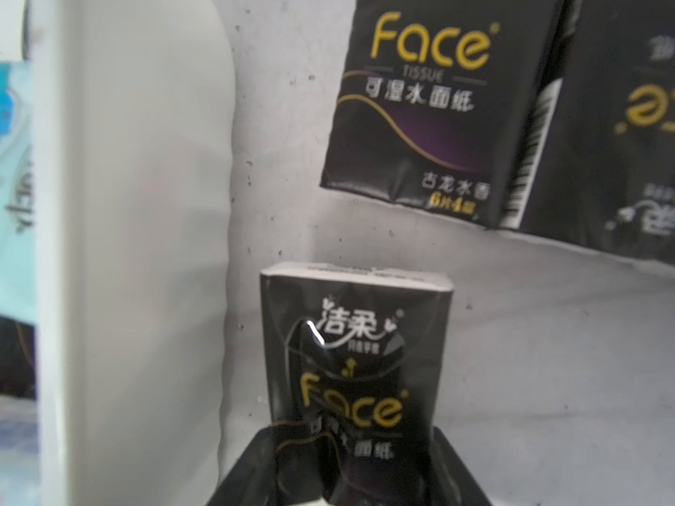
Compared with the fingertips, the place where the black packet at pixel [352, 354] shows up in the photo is higher.
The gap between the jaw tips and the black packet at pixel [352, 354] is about 0.037 m.
